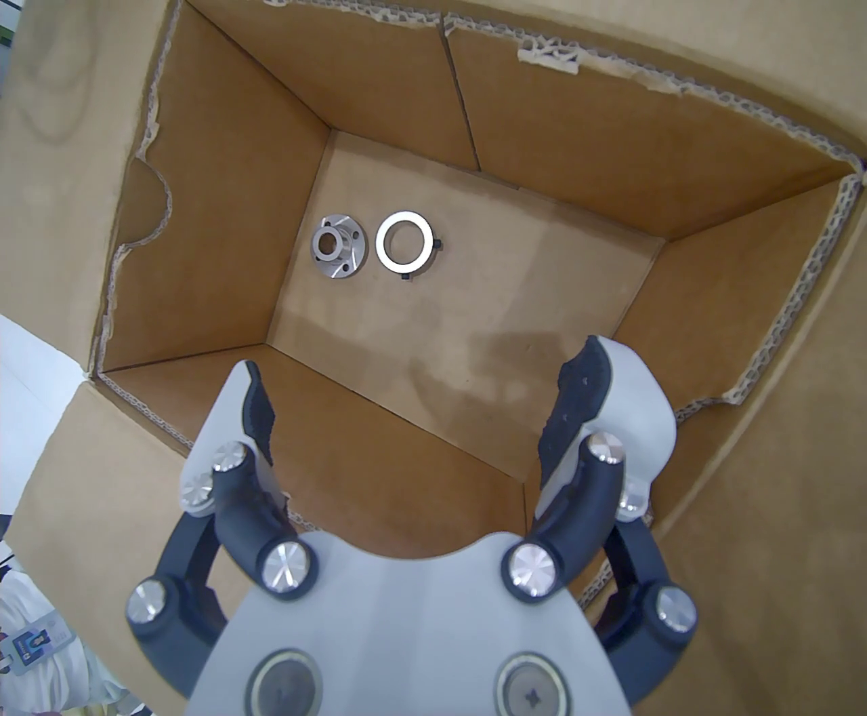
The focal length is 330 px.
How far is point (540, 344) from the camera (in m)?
0.259
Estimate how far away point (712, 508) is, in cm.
10.3
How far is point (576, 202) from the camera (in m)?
0.227
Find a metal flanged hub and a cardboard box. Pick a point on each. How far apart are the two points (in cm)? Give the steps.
Metal flanged hub: at (339, 245), depth ~ 27.5 cm
Cardboard box: at (591, 190), depth ~ 19.8 cm
Difference in the image plane ~ 17.9 cm
Depth difference = 27.5 - 19.8 = 7.7 cm
Distance = sqrt(difference in the image plane**2 + depth difference**2) = sqrt(17.9**2 + 7.7**2) = 19.5 cm
